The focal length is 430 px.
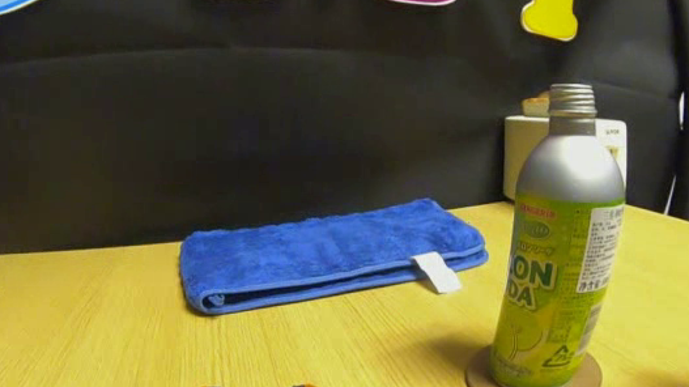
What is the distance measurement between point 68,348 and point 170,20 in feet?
1.337

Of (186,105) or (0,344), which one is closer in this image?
(0,344)

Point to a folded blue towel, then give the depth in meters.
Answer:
(331, 252), 0.444 meters

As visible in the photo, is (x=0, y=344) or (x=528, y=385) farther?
(x=0, y=344)

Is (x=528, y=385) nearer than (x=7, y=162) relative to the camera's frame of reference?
Yes

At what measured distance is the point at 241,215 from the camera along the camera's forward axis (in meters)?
0.568

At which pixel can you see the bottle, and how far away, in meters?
(560,238), 0.191 meters

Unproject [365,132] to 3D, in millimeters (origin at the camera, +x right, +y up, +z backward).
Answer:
(31, 97, -588)

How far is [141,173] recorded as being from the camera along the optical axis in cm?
48.5

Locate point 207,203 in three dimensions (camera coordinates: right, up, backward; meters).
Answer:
(-0.184, -0.015, -0.541)

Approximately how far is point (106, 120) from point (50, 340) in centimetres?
30.1

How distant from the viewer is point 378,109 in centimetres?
58.1

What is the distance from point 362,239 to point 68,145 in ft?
1.249

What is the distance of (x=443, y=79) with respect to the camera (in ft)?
1.974

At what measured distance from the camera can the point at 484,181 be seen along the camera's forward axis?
0.724 m

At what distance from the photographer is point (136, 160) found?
0.474m

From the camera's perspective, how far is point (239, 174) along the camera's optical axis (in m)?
0.540

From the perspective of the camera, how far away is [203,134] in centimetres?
49.6

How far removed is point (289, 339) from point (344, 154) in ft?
1.126
